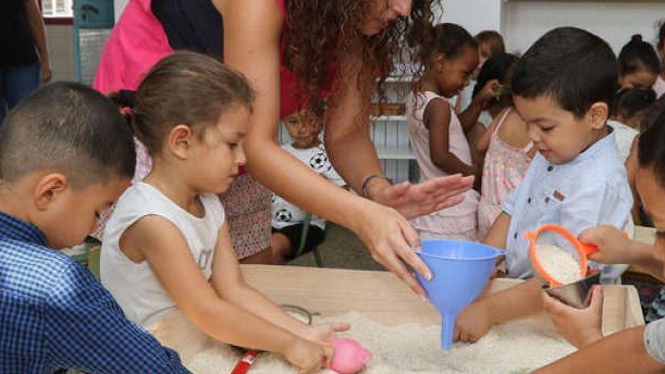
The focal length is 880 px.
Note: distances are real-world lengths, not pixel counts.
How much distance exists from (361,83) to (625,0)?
3007 millimetres

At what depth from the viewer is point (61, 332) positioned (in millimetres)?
1046

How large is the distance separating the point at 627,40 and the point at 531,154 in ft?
7.62

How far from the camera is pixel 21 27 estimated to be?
16.0 feet

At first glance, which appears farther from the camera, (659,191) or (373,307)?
(373,307)

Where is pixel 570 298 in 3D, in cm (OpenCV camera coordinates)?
(31, 15, 115)

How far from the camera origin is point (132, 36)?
5.39 ft

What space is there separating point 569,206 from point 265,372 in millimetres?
711

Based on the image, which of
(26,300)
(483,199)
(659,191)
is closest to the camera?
(659,191)

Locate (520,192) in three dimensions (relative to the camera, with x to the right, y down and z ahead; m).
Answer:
(0.40, 0.01, 1.88)

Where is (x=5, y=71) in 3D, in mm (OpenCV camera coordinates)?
(-1795, -639, 4927)

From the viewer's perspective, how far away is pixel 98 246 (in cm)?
221

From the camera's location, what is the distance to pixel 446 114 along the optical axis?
3.16 metres

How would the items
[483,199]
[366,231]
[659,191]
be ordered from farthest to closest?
1. [483,199]
2. [366,231]
3. [659,191]

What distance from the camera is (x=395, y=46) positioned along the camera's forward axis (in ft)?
5.47

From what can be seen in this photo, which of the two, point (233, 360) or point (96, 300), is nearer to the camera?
point (96, 300)

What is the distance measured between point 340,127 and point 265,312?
0.48 m

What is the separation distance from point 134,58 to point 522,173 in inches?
49.2

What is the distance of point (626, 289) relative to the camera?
1440mm

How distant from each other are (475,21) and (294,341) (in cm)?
323

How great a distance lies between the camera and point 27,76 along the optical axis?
16.4 feet

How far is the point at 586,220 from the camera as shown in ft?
5.45
